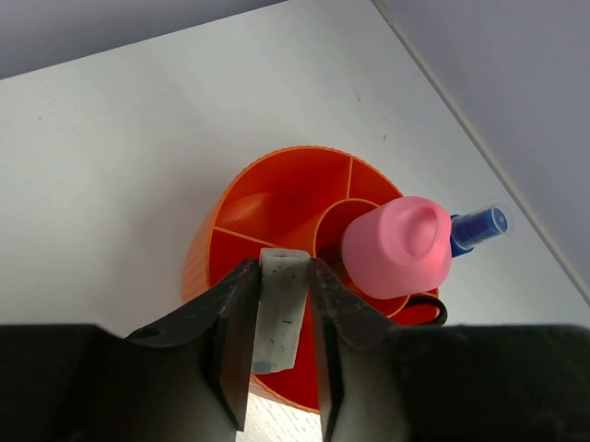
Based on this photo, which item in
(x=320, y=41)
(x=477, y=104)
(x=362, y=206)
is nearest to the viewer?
(x=362, y=206)

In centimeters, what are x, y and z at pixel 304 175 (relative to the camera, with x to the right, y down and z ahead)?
(0.5, -3.5, 24.6)

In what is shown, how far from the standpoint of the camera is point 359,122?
1.261 ft

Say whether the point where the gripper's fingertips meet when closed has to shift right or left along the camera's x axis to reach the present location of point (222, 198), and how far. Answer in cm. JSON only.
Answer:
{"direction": "left", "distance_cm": 3.2}

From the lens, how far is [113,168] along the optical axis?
252 millimetres

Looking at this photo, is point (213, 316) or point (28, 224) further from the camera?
point (28, 224)

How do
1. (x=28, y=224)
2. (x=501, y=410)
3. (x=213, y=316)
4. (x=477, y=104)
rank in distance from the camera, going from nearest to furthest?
(x=501, y=410) → (x=213, y=316) → (x=28, y=224) → (x=477, y=104)

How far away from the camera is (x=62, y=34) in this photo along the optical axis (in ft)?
0.89

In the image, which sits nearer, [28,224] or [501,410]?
[501,410]

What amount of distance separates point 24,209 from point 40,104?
0.08 m

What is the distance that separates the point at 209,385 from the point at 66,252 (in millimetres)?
198

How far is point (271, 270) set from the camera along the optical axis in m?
0.14

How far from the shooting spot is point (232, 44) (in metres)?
0.34

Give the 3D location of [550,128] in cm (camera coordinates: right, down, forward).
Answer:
(31.2, -12.0, 43.9)

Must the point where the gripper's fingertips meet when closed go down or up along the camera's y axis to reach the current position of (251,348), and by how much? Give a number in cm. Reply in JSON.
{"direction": "down", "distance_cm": 2.6}

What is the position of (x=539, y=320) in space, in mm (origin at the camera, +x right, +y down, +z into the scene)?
(286, 112, 422)

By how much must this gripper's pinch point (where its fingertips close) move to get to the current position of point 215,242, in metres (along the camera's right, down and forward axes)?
(-0.037, -0.008, 0.039)

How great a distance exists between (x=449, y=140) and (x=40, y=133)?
16.67 inches

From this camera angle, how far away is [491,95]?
0.46 meters

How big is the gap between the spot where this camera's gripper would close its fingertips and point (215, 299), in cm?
5.5

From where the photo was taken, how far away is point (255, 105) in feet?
1.07

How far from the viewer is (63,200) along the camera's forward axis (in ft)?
0.76

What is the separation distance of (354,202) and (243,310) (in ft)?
0.32

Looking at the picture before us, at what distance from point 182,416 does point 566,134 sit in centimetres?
52.6

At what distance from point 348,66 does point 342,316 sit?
38.1 centimetres

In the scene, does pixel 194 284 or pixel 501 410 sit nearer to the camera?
pixel 501 410

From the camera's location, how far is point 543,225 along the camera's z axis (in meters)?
0.50
